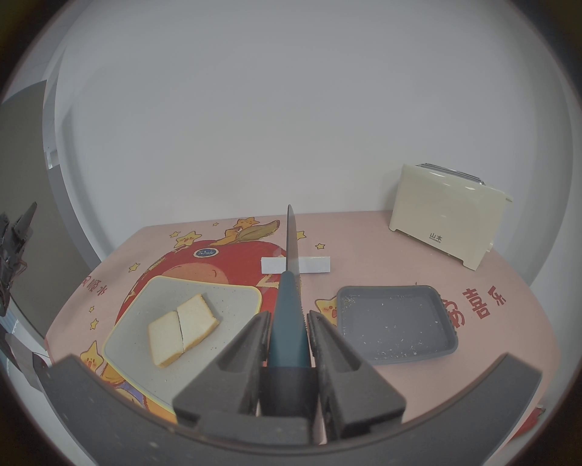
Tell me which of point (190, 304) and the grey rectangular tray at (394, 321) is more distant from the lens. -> My answer is point (190, 304).
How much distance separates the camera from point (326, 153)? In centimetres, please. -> About 37.4 cm.
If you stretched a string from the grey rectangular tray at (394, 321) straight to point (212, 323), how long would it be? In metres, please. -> I get 0.244 m.
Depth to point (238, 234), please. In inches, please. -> About 15.7 in from the camera.
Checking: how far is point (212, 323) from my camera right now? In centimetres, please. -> I'd estimate 17.9 cm.
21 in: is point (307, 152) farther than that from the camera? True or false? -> false
